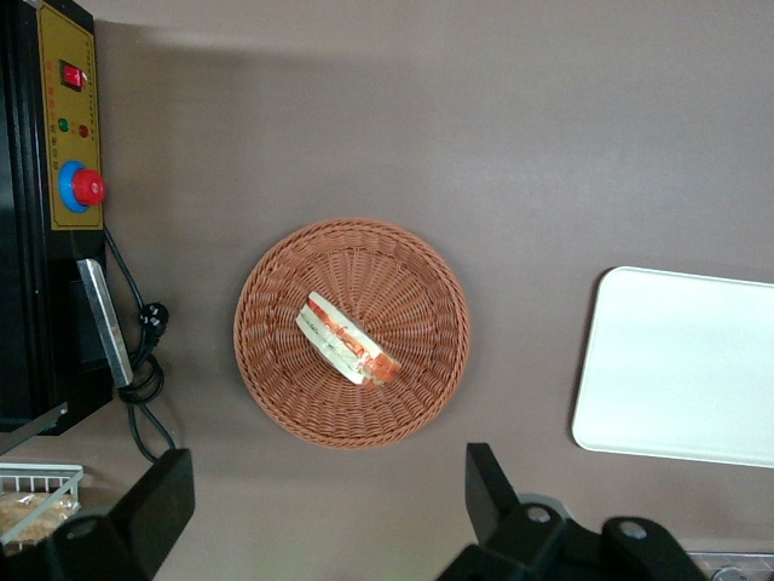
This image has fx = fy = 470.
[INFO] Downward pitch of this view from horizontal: 83 deg
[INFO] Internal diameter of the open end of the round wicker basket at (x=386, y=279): 276 millimetres
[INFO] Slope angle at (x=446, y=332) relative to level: 50 deg
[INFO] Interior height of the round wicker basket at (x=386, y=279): 45 millimetres
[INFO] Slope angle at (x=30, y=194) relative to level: 54 deg
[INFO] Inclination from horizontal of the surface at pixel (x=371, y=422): 47 deg
